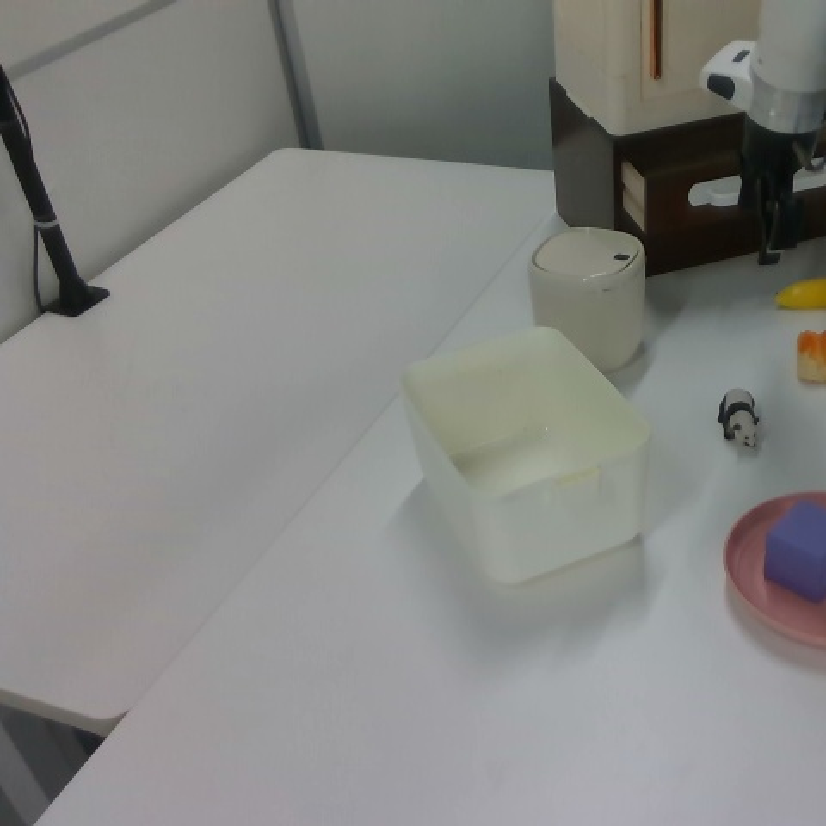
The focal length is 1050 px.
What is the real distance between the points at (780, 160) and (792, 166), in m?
0.016
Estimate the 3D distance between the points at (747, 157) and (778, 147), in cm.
4.1
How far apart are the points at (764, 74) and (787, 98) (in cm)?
3.1
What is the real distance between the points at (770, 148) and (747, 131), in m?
0.032
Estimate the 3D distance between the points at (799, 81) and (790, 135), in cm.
8.6
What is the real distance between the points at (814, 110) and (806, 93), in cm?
2.6
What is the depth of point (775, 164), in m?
1.050
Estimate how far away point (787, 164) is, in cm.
104.9
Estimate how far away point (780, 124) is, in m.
1.004
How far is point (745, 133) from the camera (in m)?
1.056
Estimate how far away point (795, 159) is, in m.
1.047
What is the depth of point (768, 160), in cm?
104.9
